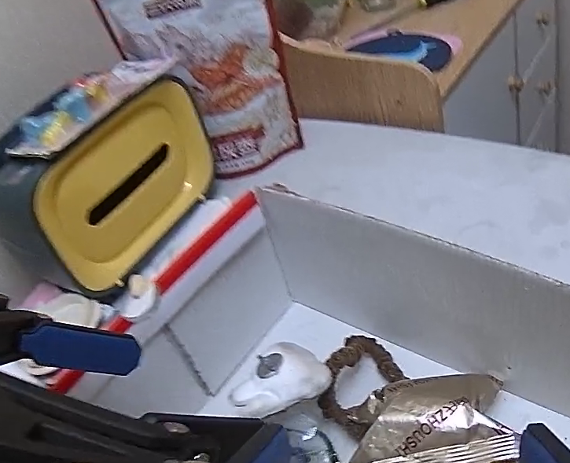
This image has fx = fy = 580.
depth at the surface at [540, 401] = 29.9 centimeters
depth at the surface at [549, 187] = 44.2 centimeters
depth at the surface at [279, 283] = 40.6 centimeters
